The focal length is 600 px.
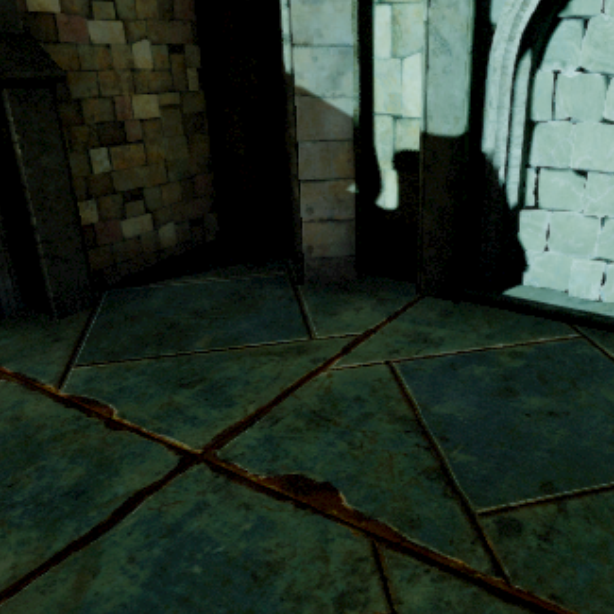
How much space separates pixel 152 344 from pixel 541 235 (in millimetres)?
4640

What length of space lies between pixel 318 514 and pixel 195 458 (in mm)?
1164

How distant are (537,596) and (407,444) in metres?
1.59

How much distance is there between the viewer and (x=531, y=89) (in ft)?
21.4

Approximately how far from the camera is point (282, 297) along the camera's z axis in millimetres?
7698

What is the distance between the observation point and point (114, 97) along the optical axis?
25.5ft

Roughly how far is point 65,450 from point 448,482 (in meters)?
2.97

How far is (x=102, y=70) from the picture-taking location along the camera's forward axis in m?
7.60

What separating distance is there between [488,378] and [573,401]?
2.62ft

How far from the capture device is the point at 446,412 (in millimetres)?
5091

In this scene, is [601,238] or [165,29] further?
[165,29]

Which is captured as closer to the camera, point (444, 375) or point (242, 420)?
point (242, 420)

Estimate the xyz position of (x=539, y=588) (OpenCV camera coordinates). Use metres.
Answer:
(1.36, 1.63, 3.38)

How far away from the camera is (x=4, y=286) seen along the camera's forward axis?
7.48m

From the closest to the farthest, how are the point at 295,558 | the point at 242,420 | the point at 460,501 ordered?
the point at 295,558, the point at 460,501, the point at 242,420

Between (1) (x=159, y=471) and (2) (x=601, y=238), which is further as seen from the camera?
(2) (x=601, y=238)

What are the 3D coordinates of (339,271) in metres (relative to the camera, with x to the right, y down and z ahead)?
(0.47, -0.48, 8.07)

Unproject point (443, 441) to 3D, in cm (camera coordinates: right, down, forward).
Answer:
(111, 107, 473)

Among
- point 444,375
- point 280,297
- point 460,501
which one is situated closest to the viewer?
point 460,501

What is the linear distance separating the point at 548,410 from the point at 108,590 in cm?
355

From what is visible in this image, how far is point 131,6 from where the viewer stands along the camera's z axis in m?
7.70

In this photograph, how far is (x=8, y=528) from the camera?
4246 mm

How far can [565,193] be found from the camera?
682 centimetres
